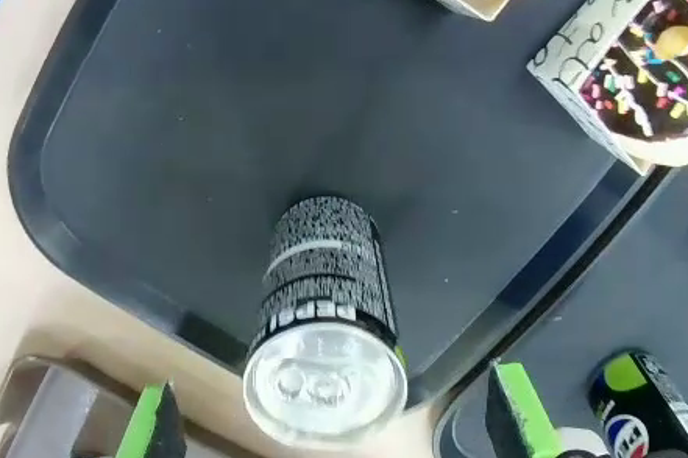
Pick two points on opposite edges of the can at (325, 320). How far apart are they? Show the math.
Physical span ~ 4.2 cm
Opposite edges: (261, 320), (395, 320)
Span in the image = 395 - 261 = 134 px
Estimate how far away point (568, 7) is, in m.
0.224
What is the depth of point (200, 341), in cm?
29.5
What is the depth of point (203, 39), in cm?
23.3
